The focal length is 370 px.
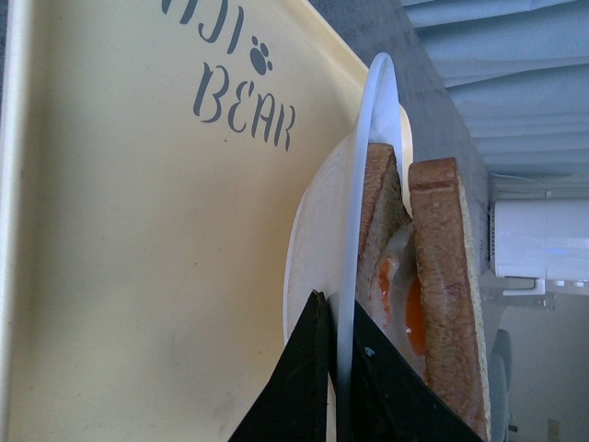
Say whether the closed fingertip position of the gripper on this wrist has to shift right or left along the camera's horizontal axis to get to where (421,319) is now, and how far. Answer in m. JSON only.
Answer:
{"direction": "right", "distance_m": 0.035}

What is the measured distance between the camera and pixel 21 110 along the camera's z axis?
78mm

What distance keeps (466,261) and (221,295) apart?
8.7cm

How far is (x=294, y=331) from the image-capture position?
8.2 cm

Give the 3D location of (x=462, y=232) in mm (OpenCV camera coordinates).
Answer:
(56, 2, 122)

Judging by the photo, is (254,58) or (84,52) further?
(254,58)

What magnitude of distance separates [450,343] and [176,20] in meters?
0.14

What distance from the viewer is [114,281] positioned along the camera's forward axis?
104 mm

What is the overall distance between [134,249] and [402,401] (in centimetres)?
8.5

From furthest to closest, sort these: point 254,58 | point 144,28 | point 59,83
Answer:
point 254,58, point 144,28, point 59,83

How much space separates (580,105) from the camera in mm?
537

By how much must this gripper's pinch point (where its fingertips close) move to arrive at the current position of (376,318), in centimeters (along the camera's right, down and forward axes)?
(2.0, 1.1, 2.6)

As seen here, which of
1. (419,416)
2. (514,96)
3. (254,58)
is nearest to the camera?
(419,416)

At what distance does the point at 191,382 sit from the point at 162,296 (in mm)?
34

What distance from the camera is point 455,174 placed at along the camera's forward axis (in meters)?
0.13

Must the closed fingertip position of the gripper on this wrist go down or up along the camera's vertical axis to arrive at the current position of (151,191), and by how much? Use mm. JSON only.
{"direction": "up", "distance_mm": 32}

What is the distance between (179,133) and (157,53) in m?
0.03

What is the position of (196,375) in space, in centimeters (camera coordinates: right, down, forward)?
(-3.4, 5.3, 12.9)

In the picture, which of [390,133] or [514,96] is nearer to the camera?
[390,133]

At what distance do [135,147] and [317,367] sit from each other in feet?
0.27

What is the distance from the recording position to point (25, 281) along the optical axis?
80mm

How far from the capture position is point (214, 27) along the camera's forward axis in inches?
5.33

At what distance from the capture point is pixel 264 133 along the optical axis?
0.532 ft

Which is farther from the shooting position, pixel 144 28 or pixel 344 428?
pixel 144 28

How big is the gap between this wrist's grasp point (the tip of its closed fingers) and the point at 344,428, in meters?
0.03

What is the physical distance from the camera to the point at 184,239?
12.5 cm

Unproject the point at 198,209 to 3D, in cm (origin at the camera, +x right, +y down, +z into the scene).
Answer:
(-3.4, -0.6, 13.1)
